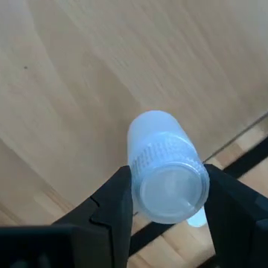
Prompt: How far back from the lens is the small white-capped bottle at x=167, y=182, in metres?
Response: 0.093 metres

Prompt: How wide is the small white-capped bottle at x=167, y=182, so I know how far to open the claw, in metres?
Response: 0.029 metres

